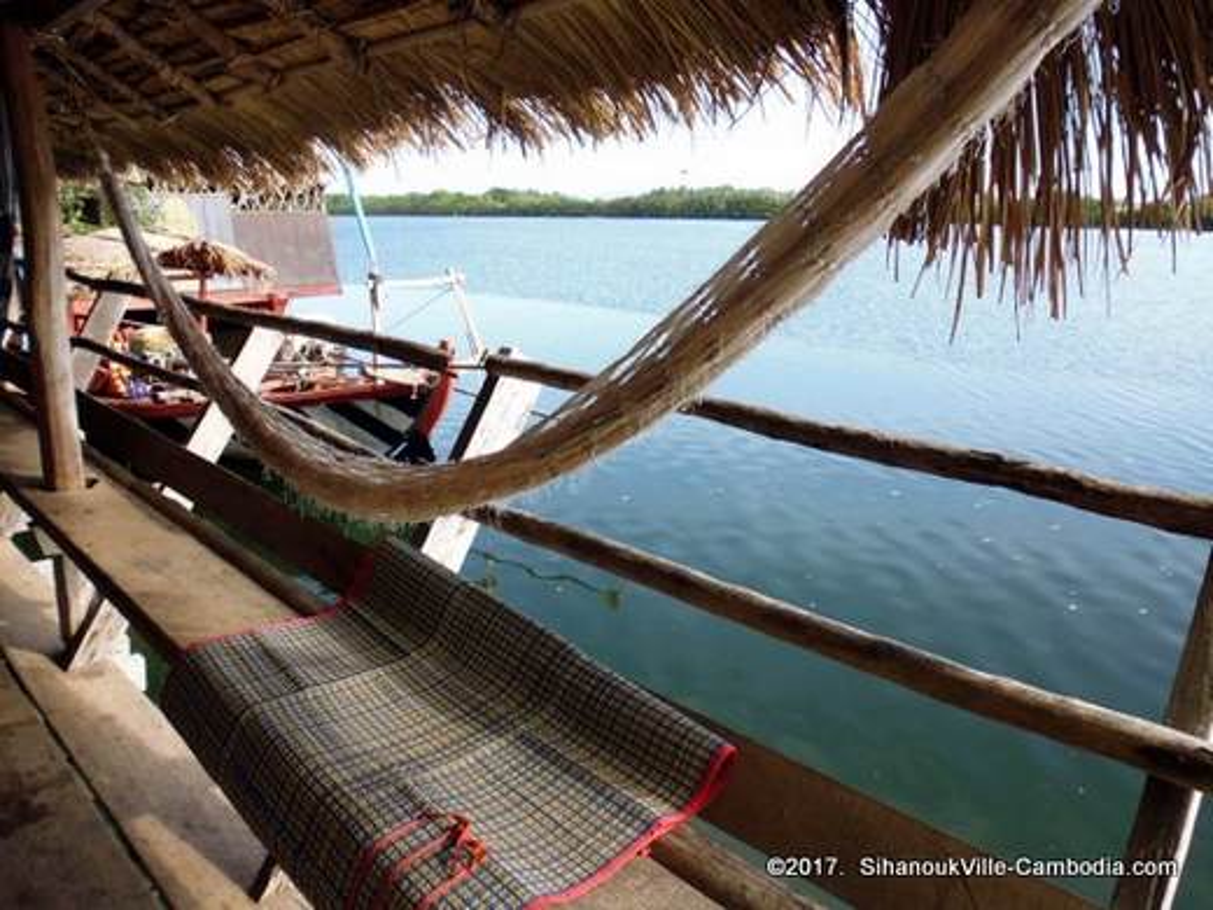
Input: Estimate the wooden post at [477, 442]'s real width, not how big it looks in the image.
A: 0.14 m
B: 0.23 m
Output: A
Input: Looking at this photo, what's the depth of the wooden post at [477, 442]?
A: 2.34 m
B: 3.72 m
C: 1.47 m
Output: B
